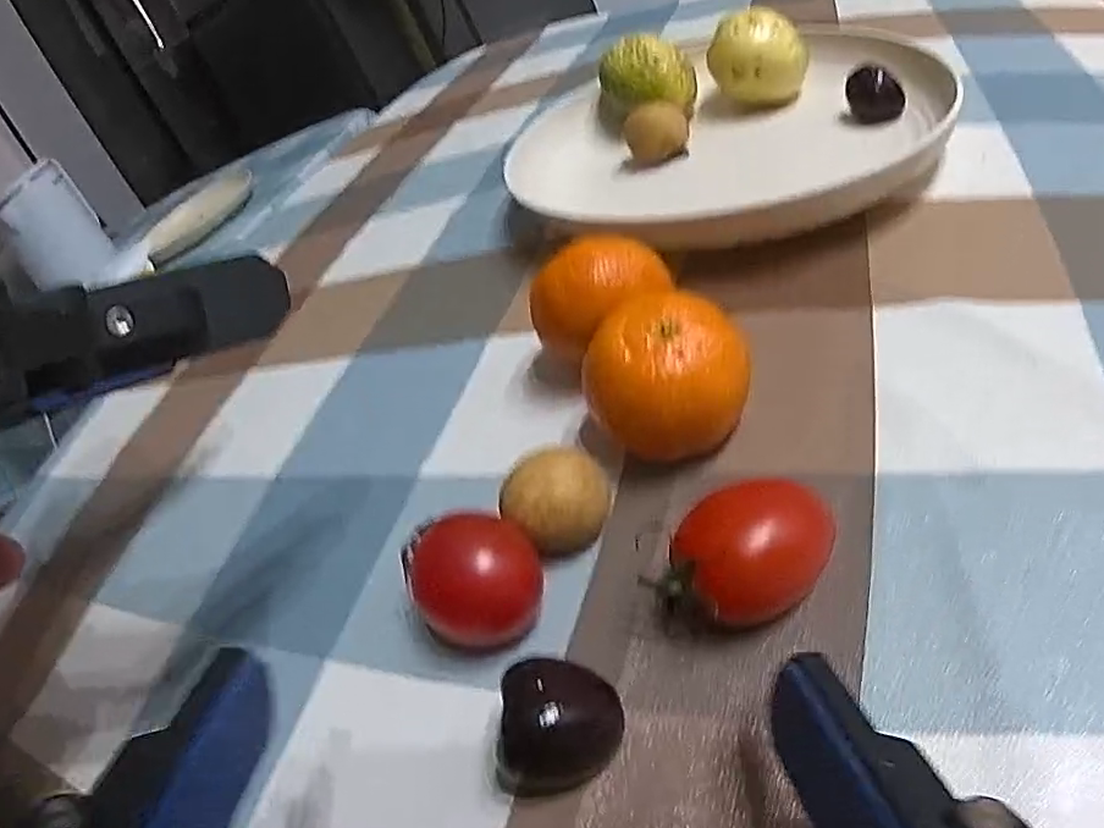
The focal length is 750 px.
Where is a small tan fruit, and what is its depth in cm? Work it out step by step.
Location: (555, 497)
Edges: (518, 459), (598, 536)
Apparent size = √((598 − 518)² + (536 − 459)²) = 111 px
True size ≈ 2.7 cm
Distance from the camera = focal length × true size ÷ apparent size = 750 × 2.7 ÷ 111 = 18.2 cm
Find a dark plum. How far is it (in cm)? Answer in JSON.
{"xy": [558, 723], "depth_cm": 13.6}
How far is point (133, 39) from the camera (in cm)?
214.8
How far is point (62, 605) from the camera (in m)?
0.276
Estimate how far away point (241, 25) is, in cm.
197.6
